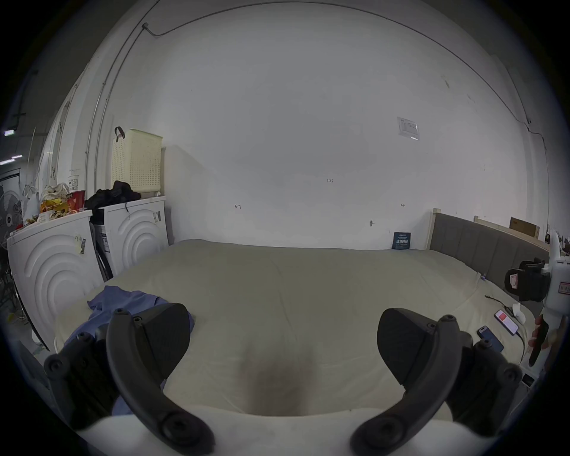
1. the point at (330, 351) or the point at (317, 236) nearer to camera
Between the point at (330, 351) and the point at (317, 236), the one more in the foreground is the point at (330, 351).
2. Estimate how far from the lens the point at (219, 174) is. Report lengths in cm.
Looking through the camera, the point at (219, 174) is about 113 cm away.
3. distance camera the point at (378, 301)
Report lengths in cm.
From the lens, the point at (378, 301) is about 53 cm away.
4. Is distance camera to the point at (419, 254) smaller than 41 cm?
no
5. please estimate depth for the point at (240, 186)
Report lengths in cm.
The point at (240, 186) has a depth from the camera of 114 cm.
